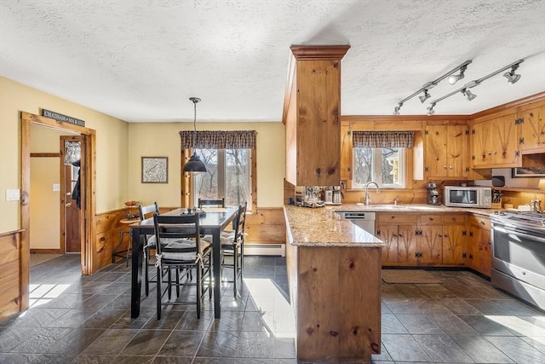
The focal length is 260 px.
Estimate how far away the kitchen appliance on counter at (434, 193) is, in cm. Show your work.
Edges: (432, 182), (434, 205)
Real size ≈ 37.7 cm
Size in the image = sqrt((434 - 432)^2 + (205 - 182)^2) = 23 px
Depth = focal length * real size / size in the image = 260 * 37.7 / 23 = 426.2 cm
